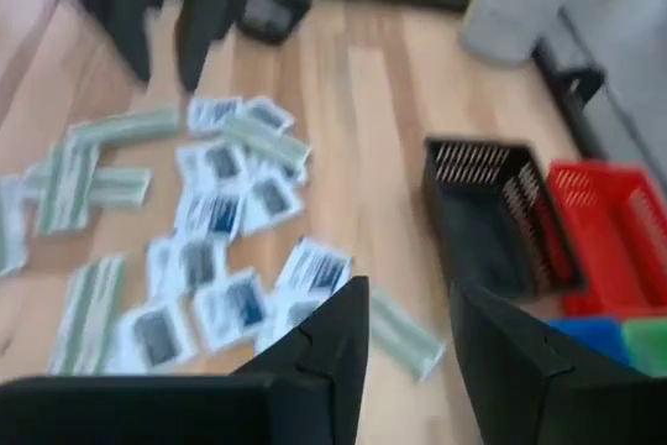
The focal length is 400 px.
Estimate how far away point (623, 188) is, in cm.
41.0
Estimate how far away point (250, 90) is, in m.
0.42
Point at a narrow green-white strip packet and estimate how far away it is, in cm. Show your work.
Pixel: (79, 357)
Opposite edges: (64, 309), (114, 321)
Apparent span = sqrt((114 - 64)**2 + (321 - 309)**2) = 51 px
Physical span ~ 3.4 cm
Distance from the camera = focal length * physical span / apparent span = 400 * 3.4 / 51 = 26.7 cm
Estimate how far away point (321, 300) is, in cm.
31.8
